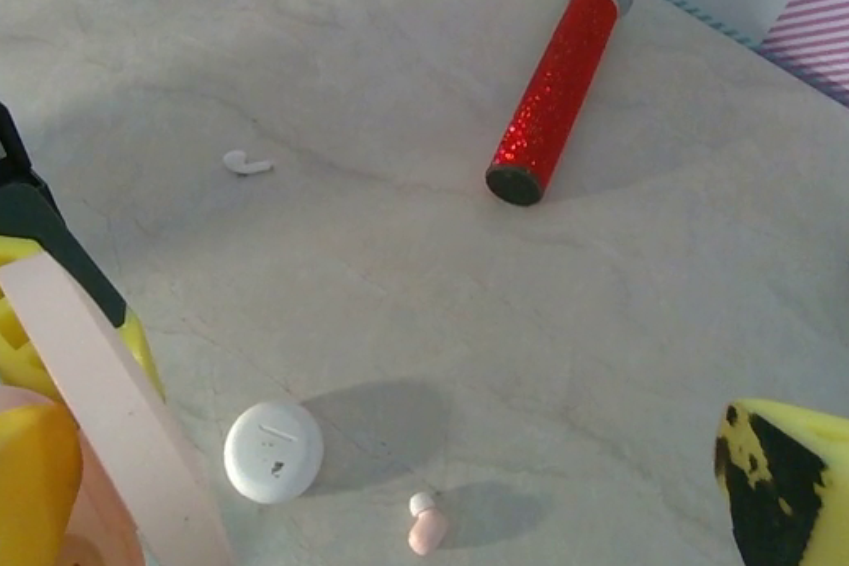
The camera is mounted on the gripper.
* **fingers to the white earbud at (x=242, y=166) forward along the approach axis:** 33.0 centimetres
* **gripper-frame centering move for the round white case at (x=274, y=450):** left 5.8 centimetres / down 18.0 centimetres
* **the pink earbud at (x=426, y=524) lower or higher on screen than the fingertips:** lower
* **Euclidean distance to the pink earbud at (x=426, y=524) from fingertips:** 24.9 centimetres
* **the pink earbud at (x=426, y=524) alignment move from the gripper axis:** right 1.7 centimetres / down 20.6 centimetres
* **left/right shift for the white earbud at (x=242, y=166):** left 10.0 centimetres
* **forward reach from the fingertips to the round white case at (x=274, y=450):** 16.0 centimetres
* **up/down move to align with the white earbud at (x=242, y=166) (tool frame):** down 10.2 centimetres
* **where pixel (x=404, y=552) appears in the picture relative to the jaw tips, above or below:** below
